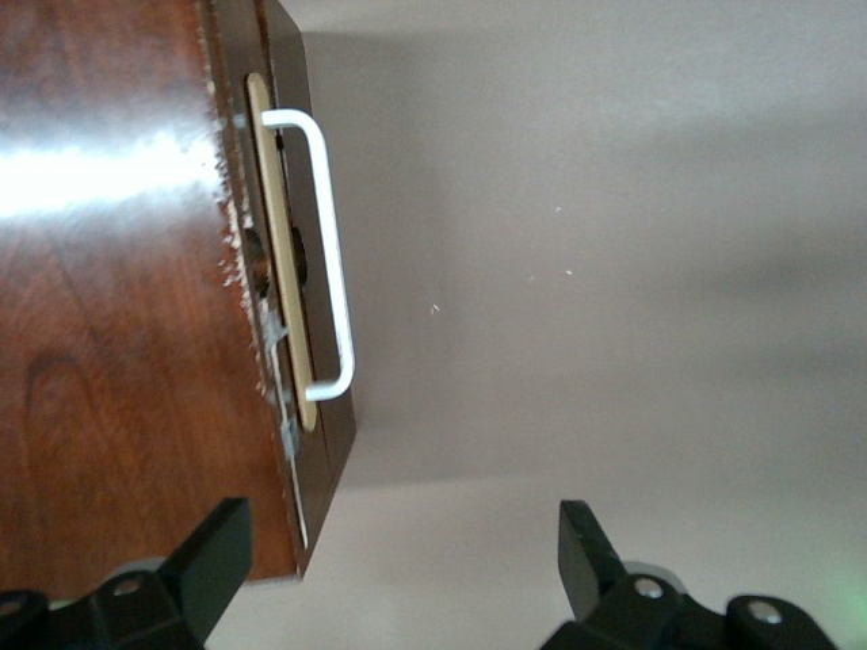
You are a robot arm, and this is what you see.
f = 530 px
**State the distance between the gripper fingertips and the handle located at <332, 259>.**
The straight-line distance between the gripper tips and the handle located at <332, 259> is 18.1 cm.

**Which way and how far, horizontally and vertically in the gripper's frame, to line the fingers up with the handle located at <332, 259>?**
The in-plane displacement from the gripper axis to the handle located at <332, 259> amounts to 5.1 cm left and 9.1 cm up.

